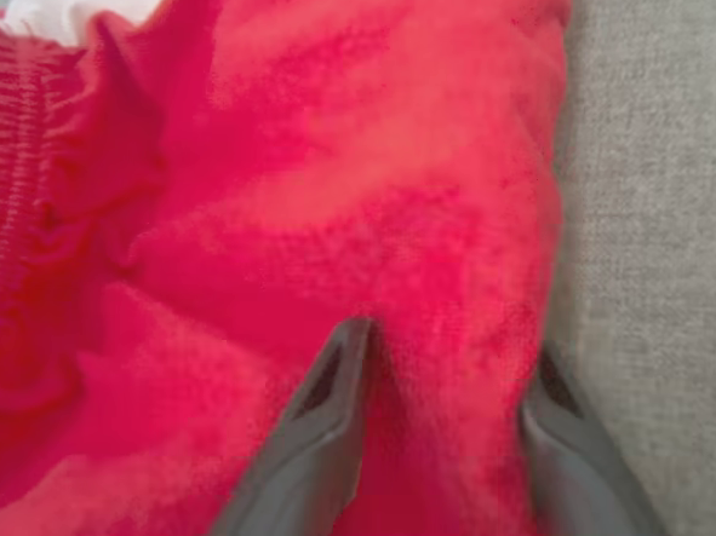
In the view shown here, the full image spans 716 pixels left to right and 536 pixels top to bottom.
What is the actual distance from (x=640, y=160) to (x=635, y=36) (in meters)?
0.021

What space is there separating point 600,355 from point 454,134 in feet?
0.133

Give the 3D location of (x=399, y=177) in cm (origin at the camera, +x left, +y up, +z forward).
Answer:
(-0.7, 1.5, 9.6)

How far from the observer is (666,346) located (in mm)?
68

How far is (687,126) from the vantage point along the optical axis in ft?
0.248

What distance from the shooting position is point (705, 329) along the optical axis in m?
0.066

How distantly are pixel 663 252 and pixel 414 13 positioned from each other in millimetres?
57

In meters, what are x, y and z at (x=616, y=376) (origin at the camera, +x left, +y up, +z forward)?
(-0.032, -0.014, 0.070)

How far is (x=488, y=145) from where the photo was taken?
9.0 centimetres

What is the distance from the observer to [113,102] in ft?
0.449

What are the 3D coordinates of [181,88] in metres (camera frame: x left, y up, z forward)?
(0.037, 0.038, 0.134)

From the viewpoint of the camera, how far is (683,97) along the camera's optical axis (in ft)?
0.253

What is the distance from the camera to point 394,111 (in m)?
0.099

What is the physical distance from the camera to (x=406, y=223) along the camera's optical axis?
0.311ft

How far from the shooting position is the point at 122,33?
0.437 ft

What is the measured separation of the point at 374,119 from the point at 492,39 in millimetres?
23
